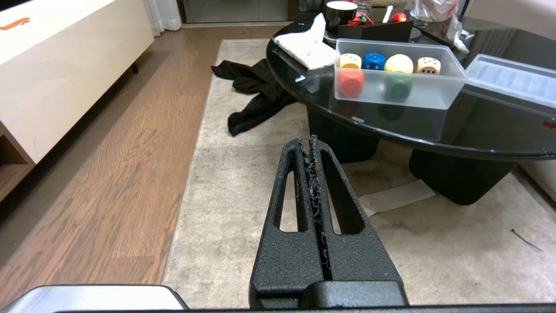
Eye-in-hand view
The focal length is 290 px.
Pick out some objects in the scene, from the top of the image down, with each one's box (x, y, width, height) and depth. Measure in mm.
white cabinet: [0, 0, 153, 163]; 986 mm
white tissue pack: [273, 13, 63, 57]; 733 mm
clear plastic container: [334, 39, 133, 71]; 564 mm
beige rug: [163, 40, 393, 268]; 808 mm
colorful dice: [363, 53, 23, 17]; 651 mm
colorful dice: [339, 53, 23, 16]; 653 mm
yellow ball: [384, 54, 30, 19]; 636 mm
translucent plastic lid: [466, 54, 90, 55]; 698 mm
colorful dice: [416, 57, 25, 18]; 642 mm
black cloth: [211, 59, 84, 77]; 1292 mm
colorful dice: [340, 68, 24, 30]; 583 mm
colorful dice: [385, 75, 28, 27]; 575 mm
white paper strip: [359, 180, 77, 36]; 933 mm

